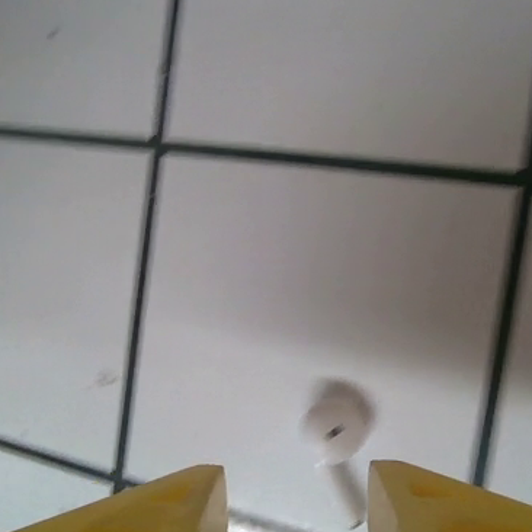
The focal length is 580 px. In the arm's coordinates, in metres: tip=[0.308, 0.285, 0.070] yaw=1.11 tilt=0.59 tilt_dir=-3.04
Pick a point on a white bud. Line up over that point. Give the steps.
White bud: pixel (336, 428)
Where the gripper would land: (371, 418)
Gap right in the picture ≈ -0.009 m
Gap up in the picture ≈ -0.004 m
Picture right, in the arm's axes = (cos(yaw), sin(yaw)) = (cos(1.11), sin(1.11)) = (0.445, 0.896)
Picture up, in the arm's axes = (-sin(yaw), cos(yaw)) = (-0.896, 0.445)
Move = gap right · picture right + gap up · picture up = -0.009 · (0.445, 0.896) + (-0.004) · (-0.896, 0.445) = (0.000, -0.010) m
Target = tip + move = (0.308, 0.285) + (0.000, -0.010) = (0.308, 0.275) m
Distance to move = √(0.000² + (-0.010)²) = 0.010 m
Lined up already (within 0.02 m)? 0.010 < 0.02, so yes
